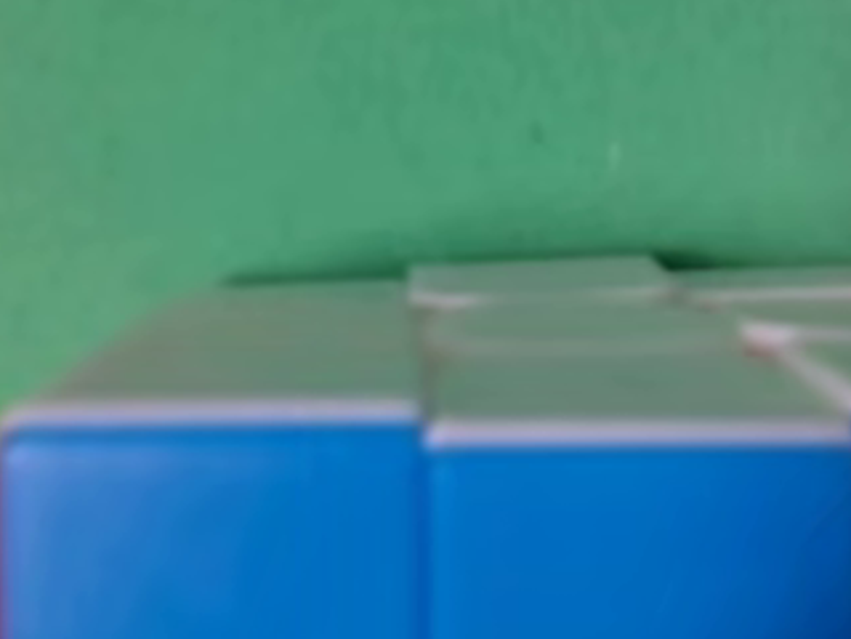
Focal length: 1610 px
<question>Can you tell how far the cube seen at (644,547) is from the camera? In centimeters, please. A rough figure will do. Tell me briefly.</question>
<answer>Approximately 7 centimeters.</answer>
